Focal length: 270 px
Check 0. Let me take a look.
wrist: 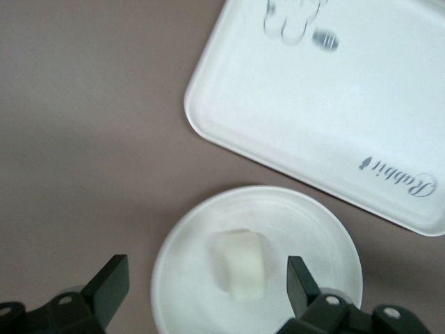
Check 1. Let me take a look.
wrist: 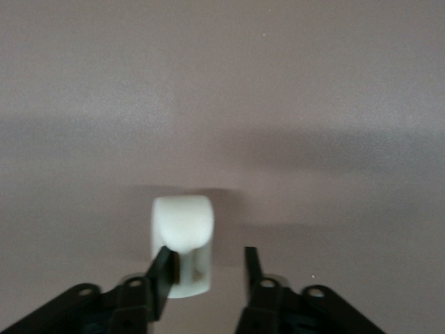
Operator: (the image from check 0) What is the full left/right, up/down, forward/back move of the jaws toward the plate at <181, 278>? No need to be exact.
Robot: 3cm left / 5cm down / 8cm forward
